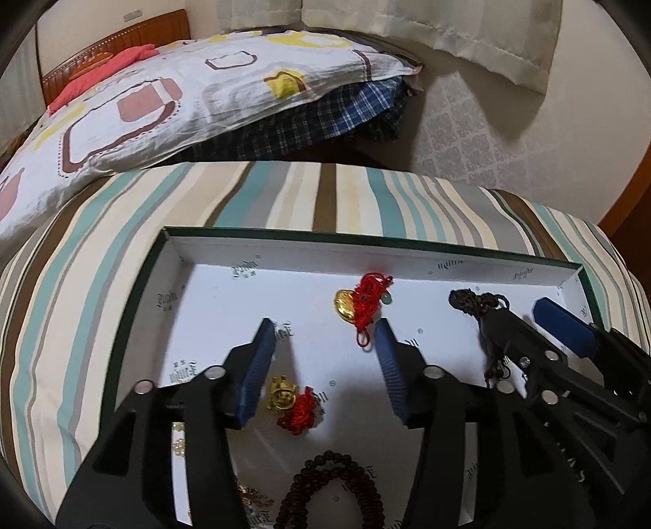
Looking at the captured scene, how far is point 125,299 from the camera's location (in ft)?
0.447

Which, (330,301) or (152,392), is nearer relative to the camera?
(152,392)

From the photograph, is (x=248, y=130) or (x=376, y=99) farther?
(x=376, y=99)

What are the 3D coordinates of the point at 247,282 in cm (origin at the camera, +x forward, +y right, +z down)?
(15.1, -4.9, 1.2)

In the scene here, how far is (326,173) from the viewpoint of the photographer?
0.250 metres

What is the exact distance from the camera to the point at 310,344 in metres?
0.132

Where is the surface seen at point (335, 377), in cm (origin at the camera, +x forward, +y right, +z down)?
(12.3, 0.5, 6.1)

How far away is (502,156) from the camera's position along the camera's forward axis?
56.7 cm

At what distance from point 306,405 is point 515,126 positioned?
796mm

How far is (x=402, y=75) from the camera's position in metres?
0.532

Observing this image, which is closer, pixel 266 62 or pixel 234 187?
pixel 234 187

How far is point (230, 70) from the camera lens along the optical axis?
0.384 m

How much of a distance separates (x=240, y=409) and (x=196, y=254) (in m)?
0.112

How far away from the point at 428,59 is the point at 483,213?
0.662m

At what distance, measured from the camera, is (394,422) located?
0.109m

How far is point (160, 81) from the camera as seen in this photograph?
0.334 meters

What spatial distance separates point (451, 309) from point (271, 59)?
59.8 centimetres
